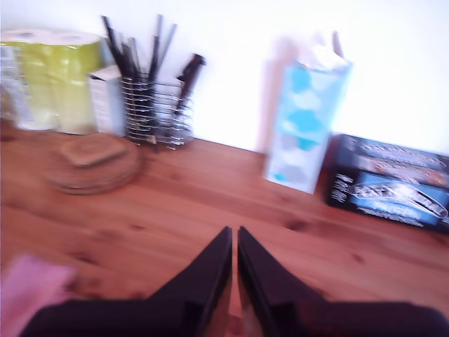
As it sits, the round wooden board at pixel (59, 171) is 3 cm tall.
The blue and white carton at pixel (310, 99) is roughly 10 cm across.
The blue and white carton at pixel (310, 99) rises 24 cm from the table.
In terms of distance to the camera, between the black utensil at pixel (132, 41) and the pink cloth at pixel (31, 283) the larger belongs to the black utensil.
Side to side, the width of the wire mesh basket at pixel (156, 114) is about 15 cm.
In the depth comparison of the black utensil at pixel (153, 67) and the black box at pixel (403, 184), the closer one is the black box.
